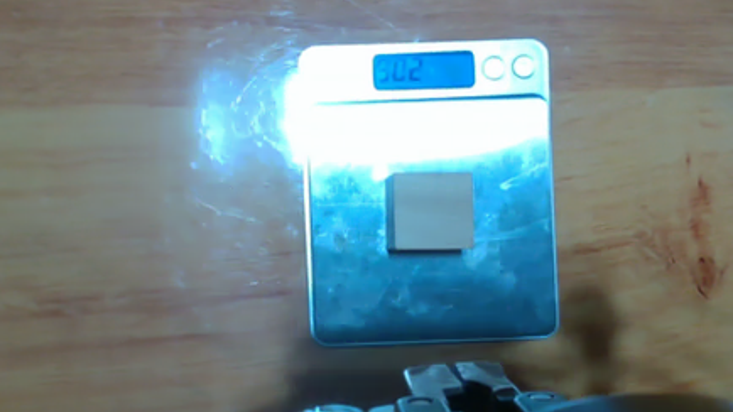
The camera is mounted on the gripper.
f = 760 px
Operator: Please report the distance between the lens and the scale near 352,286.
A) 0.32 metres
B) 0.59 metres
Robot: A
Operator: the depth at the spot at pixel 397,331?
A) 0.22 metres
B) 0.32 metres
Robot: B
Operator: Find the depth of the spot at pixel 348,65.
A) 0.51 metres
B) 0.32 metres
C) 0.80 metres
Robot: B
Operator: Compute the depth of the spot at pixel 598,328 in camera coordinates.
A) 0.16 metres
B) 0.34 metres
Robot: B
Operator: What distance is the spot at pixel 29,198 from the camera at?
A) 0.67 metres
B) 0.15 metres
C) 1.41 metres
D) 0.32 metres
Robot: D
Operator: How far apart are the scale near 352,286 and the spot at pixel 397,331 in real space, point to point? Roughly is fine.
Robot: 0.03 metres
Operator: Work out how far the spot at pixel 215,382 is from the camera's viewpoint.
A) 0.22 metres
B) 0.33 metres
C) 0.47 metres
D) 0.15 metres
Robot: B
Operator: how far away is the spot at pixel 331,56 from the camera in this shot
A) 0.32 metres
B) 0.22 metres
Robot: A
